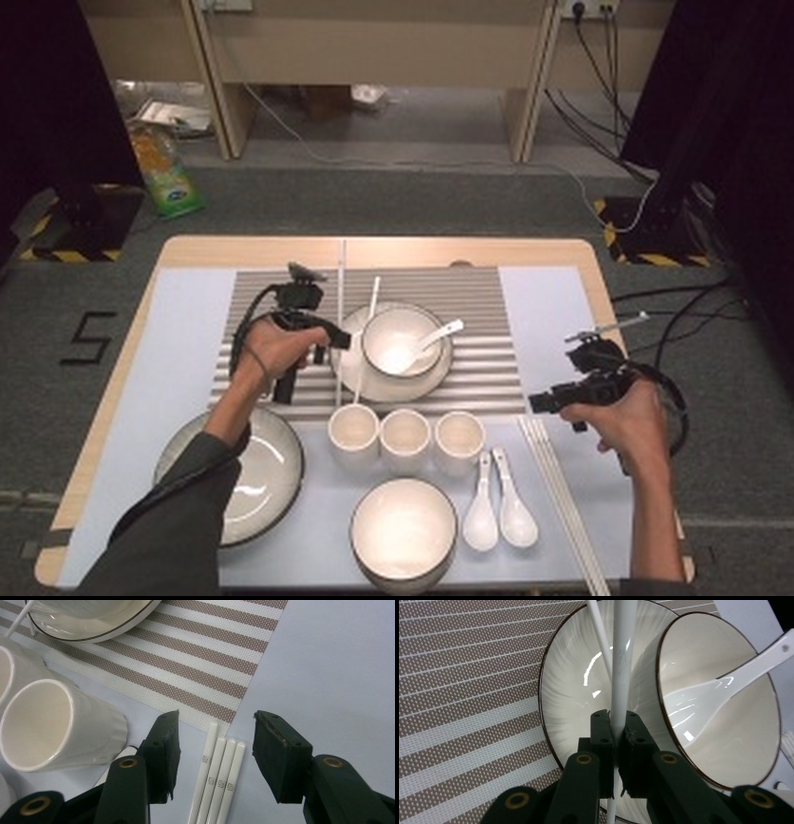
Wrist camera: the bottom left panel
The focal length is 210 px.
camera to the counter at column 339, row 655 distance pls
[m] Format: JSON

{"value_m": 0.164}

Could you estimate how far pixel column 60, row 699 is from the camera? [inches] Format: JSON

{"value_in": 6.2}

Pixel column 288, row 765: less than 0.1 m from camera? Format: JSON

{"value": true}

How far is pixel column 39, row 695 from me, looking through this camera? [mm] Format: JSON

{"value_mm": 150}

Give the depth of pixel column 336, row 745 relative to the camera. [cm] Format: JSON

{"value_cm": 15.0}

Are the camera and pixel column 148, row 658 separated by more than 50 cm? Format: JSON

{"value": false}

